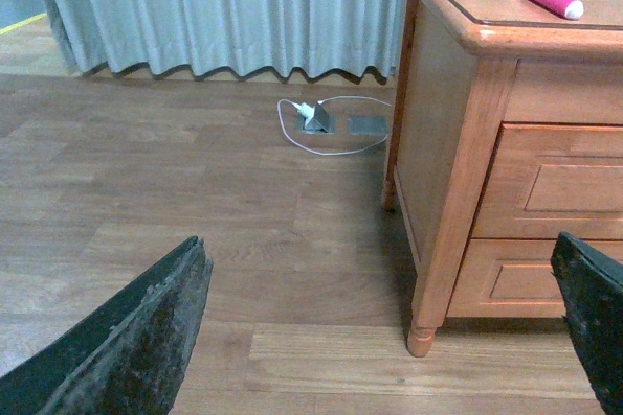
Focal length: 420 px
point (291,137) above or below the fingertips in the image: above
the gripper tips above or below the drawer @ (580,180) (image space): below
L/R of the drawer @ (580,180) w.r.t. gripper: right
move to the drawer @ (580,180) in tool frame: right: 252 mm, down: 163 mm, forward: 298 mm
